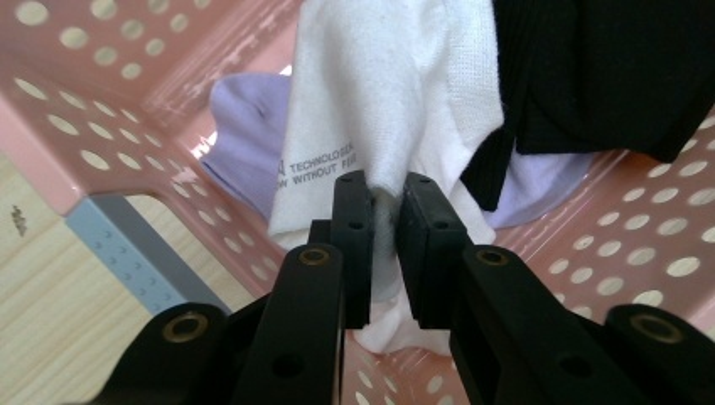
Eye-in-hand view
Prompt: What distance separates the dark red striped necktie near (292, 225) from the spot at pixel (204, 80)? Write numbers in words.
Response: Dark red striped necktie not visible

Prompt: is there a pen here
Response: No

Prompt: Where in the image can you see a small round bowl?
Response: Not in frame

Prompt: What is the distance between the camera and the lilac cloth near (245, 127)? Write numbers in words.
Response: Seventeen centimetres

